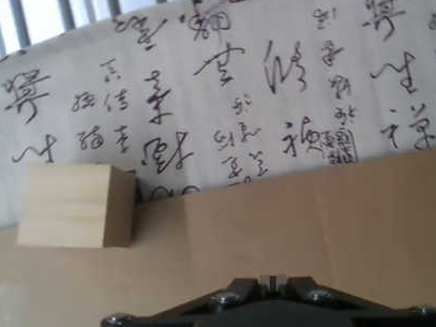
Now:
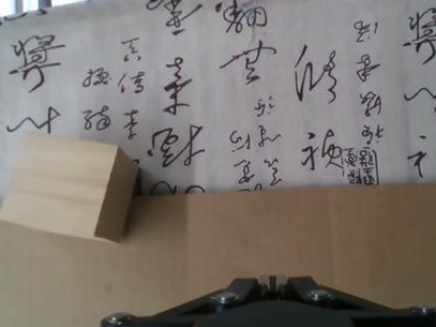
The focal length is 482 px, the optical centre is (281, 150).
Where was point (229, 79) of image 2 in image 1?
[205, 84]
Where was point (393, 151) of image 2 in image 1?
[367, 128]
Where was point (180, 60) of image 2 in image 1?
[156, 73]
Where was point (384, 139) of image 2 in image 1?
[357, 118]
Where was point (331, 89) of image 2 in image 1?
[301, 78]
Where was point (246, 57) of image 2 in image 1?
[217, 60]
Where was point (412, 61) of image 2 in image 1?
[373, 40]
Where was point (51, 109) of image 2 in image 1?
[49, 136]
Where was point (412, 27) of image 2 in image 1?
[369, 6]
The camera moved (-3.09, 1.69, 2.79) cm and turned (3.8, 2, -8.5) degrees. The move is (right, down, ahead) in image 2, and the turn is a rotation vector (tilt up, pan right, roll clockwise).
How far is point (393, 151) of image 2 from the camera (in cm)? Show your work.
Same point in image 1: (367, 128)
Lens distortion: small
With the camera's turn undone = (367, 128) rotated by (-3.8, -2, 8.5) degrees = (350, 172)
Disparity in x = 350 - 393 = -43 px
Pixels from centre = 350 - 281 = 69 px
Depth = (focal length * move right - pixels from centre * move ahead) / disparity = (482 * (-3.09) - 69 * 2.79) / (-43) = (-1489.38 - 192.51) / (-43) = -1681.89 / (-43) = 39.1 cm
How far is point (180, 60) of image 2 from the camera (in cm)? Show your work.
Same point in image 1: (156, 73)
Lens distortion: small
With the camera's turn undone = (156, 73) rotated by (-3.8, -2, 8.5) degrees = (150, 86)
Disparity in x = 150 - 180 = -30 px
Pixels from centre = 150 - 281 = -131 px
Depth = (focal length * move right - pixels from centre * move ahead) / disparity = (482 * (-3.09) - (-131) * 2.79) / (-30) = (-1489.38 - (-365.49)) / (-30) = -1123.89 / (-30) = 37.5 cm
